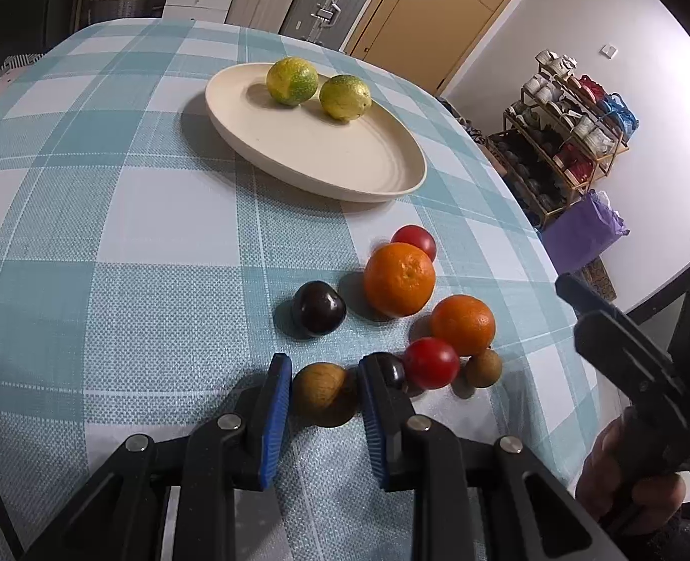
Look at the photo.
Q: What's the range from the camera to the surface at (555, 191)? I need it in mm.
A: It's about 1351 millimeters away.
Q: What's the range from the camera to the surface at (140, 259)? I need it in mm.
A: It's about 126 millimeters away.
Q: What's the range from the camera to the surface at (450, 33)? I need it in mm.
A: It's about 1685 millimeters away.
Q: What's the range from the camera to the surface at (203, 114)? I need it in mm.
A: It's about 203 millimeters away.
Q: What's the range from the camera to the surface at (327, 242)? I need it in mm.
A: It's about 189 millimeters away.
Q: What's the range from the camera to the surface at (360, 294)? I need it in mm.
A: It's about 178 millimeters away.
